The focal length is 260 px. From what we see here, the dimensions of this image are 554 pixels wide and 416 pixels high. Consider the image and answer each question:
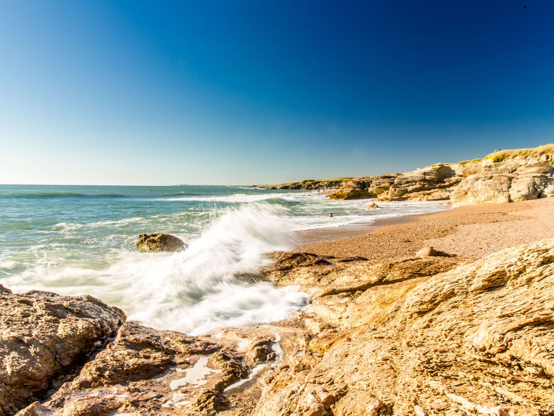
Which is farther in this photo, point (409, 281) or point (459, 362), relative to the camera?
point (409, 281)

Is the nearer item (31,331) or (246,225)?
(31,331)

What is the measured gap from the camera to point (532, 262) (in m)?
2.01

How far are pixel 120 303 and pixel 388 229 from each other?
38.9ft

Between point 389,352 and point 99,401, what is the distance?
255cm

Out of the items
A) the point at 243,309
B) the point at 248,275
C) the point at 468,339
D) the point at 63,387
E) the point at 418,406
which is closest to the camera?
the point at 418,406

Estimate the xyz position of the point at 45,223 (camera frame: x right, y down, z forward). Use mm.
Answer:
(-15043, 1011, 16908)

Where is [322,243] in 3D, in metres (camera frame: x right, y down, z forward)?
(1.91, 1.52, 10.97)

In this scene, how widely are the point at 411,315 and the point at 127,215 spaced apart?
2570cm

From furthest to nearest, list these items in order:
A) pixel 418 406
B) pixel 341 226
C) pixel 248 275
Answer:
pixel 341 226
pixel 248 275
pixel 418 406

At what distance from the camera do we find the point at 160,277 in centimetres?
683

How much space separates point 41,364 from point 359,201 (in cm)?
4027

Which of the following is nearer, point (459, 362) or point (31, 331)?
point (459, 362)

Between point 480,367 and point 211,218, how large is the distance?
2025 centimetres

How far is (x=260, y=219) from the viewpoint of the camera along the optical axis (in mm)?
14741

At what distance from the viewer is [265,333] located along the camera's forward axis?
3737 millimetres

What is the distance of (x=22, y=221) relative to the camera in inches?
667

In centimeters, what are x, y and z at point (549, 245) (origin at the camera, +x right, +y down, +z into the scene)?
(217, 30, 207)

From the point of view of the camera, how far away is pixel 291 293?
5.32 m

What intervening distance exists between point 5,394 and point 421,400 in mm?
3311

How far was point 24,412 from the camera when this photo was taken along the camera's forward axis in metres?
2.03

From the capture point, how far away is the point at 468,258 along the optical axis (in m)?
5.93

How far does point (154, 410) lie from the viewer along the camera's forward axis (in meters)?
2.28
